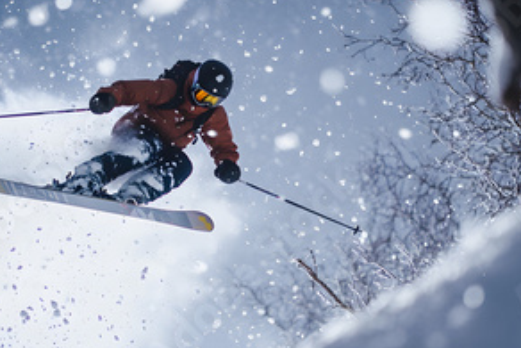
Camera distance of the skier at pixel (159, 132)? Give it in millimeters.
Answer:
3930 mm
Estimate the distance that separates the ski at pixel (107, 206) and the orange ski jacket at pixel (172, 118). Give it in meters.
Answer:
0.779 m
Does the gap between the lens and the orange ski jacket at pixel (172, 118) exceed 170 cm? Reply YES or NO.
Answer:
YES
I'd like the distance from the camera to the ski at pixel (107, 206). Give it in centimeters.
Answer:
392.1 cm
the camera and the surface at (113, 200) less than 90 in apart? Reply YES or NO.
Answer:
NO
